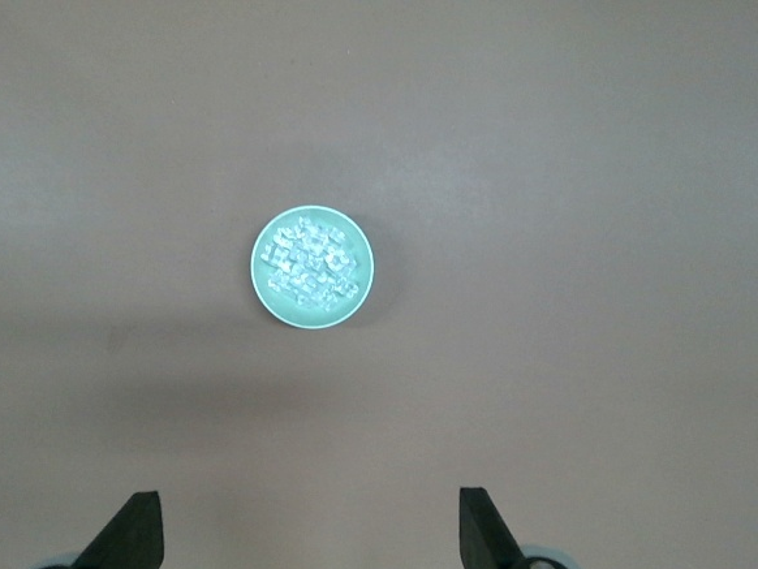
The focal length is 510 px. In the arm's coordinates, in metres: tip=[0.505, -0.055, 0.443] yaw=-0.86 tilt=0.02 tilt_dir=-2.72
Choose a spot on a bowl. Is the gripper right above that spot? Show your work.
Bowl: at (267, 298)
Spot straight below the gripper: (333, 318)
Gap right in the image ≈ -0.074 m
Gap up in the image ≈ 0.023 m
Image right, in the arm's axes = (cos(yaw), sin(yaw)) = (cos(-0.86), sin(-0.86)) = (0.652, -0.758)
Image up, in the arm's axes = (-sin(yaw), cos(yaw)) = (0.758, 0.652)
Move = gap right × image right + gap up × image up = -0.074 × (0.652, -0.758) + 0.023 × (0.758, 0.652) = (-0.031, 0.071) m
Goal = tip + move = (0.505, -0.055) + (-0.031, 0.071) = (0.474, 0.016) m
Length of the move = √((-0.031)² + 0.071²) = 0.077 m
Lined up (within 0.02 m)? 0.077 ≥ 0.02, so no
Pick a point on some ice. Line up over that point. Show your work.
Ice: at (308, 266)
Spot straight below the gripper: (333, 318)
Gap right in the image ≈ -0.029 m
Gap up in the image ≈ 0.058 m
Image right, in the arm's axes = (cos(yaw), sin(yaw)) = (cos(-0.86), sin(-0.86)) = (0.652, -0.758)
Image up, in the arm's axes = (-sin(yaw), cos(yaw)) = (0.758, 0.652)
Move = gap right × image right + gap up × image up = -0.029 × (0.652, -0.758) + 0.058 × (0.758, 0.652) = (0.025, 0.060) m
Goal = tip + move = (0.505, -0.055) + (0.025, 0.060) = (0.530, 0.005) m
Length of the move = √(0.025² + 0.060²) = 0.065 m
Lined up before moving (within 0.02 m)? 0.065 ≥ 0.02, so no
